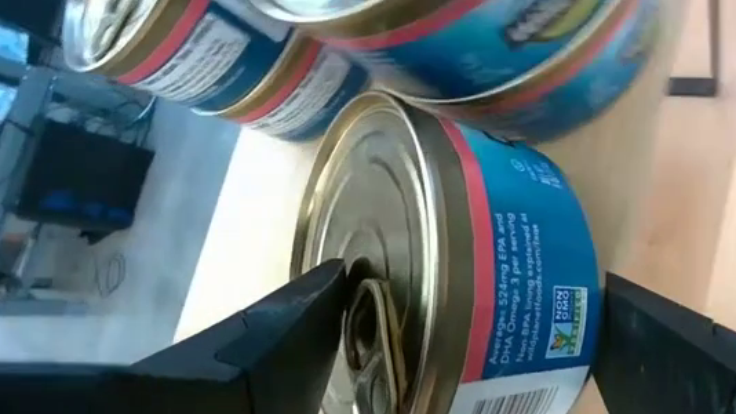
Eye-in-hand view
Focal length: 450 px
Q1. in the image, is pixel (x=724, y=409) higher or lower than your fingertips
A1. lower

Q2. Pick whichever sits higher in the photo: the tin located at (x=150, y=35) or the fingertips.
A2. the tin located at (x=150, y=35)

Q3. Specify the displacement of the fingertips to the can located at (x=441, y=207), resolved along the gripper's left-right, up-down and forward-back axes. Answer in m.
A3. 0.006 metres to the left, 0.028 metres up, 0.022 metres back

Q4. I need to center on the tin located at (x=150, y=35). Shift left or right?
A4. left

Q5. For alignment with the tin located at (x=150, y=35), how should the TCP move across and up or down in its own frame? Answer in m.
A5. 0.090 metres to the left, 0.058 metres up

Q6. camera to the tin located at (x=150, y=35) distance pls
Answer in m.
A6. 0.131 metres

